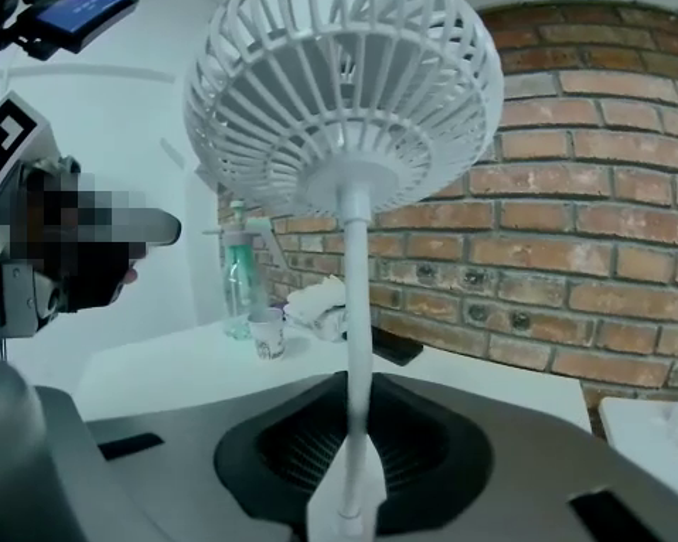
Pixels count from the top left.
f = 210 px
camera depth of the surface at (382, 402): 3.4 in
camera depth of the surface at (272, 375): 13.5 in
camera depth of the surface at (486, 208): 12.0 in
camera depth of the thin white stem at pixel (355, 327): 4.0 in
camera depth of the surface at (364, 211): 4.1 in
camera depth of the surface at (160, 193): 41.6 in
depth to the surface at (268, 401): 2.9 in
